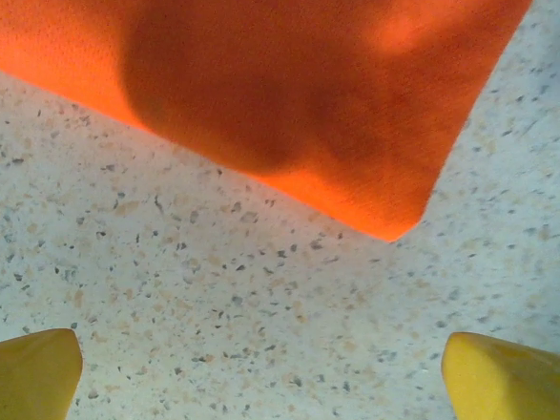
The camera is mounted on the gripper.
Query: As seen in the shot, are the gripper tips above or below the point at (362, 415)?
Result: above
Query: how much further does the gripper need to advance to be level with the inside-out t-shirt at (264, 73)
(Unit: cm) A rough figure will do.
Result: around 5 centimeters
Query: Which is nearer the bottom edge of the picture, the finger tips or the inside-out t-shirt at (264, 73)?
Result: the finger tips
